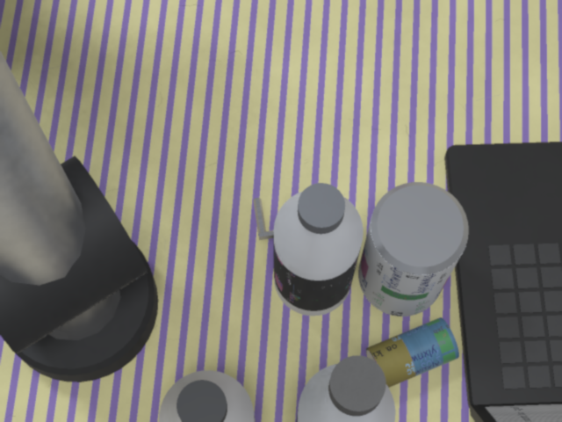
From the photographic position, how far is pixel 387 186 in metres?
0.855

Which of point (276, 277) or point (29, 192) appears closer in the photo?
point (29, 192)

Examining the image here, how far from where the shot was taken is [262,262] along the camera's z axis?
83.4 centimetres

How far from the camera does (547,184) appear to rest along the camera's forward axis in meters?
0.844

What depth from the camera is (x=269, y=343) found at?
81.2 cm

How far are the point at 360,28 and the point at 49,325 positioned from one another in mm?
387

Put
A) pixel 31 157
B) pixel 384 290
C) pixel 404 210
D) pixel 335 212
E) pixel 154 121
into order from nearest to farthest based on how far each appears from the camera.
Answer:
pixel 31 157, pixel 335 212, pixel 404 210, pixel 384 290, pixel 154 121

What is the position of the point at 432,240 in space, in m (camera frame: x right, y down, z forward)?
(0.101, 0.020, 0.712)

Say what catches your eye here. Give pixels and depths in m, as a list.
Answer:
- can (411, 248): 0.710 m
- bottle (316, 250): 0.696 m

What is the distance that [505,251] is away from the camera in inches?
32.44

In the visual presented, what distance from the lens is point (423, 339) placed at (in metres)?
0.780

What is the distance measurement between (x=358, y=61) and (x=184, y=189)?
0.182 metres

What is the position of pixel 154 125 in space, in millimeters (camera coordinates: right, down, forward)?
(-104, -70, 873)

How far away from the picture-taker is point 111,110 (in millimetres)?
877

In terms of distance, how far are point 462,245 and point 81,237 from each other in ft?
0.822

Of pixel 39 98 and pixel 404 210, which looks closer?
pixel 404 210

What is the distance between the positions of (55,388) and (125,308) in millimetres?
83

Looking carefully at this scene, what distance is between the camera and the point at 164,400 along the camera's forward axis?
0.683 meters
